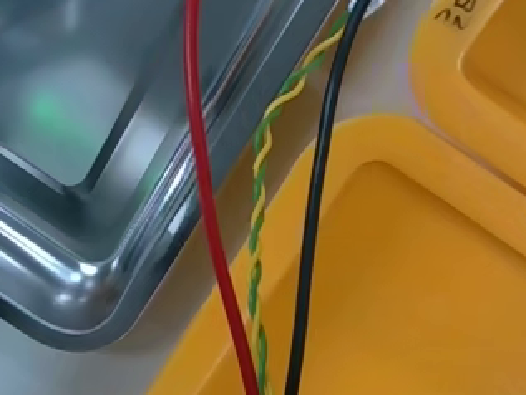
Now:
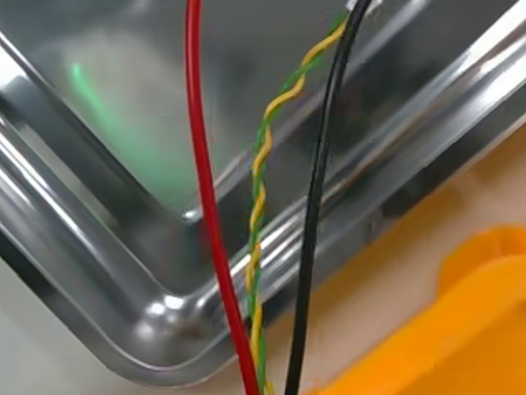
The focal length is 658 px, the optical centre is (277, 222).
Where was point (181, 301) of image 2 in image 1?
[97, 266]
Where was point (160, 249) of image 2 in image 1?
[67, 222]
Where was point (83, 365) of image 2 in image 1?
[32, 352]
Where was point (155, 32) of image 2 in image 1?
[6, 17]
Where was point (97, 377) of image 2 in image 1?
[47, 360]
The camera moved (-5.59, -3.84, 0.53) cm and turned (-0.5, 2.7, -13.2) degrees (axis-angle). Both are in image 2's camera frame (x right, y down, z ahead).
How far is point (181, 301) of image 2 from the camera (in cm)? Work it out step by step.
Match in image 1: (97, 266)
Lens distortion: small
Corrected for the turn = (97, 266) rotated by (0.5, -2.7, 13.2) degrees = (59, 214)
Disparity in x = 59 - 181 = -122 px
Pixels from centre = 59 - 277 = -218 px
Depth = (focal length * move right - pixels from centre * move ahead) / disparity = (658 * (-5.59) - (-218) * 0.53) / (-122) = (-3678.22 - (-115.54)) / (-122) = -3562.68 / (-122) = 29.2 cm
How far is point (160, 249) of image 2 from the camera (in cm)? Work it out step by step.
Match in image 1: (67, 222)
Lens distortion: small
Corrected for the turn = (67, 222) rotated by (0.5, -2.7, 13.2) degrees = (39, 164)
Disparity in x = 39 - 160 = -121 px
Pixels from centre = 39 - 277 = -238 px
Depth = (focal length * move right - pixels from centre * move ahead) / disparity = (658 * (-5.59) - (-238) * 0.53) / (-121) = (-3678.22 - (-126.14)) / (-121) = -3552.08 / (-121) = 29.4 cm
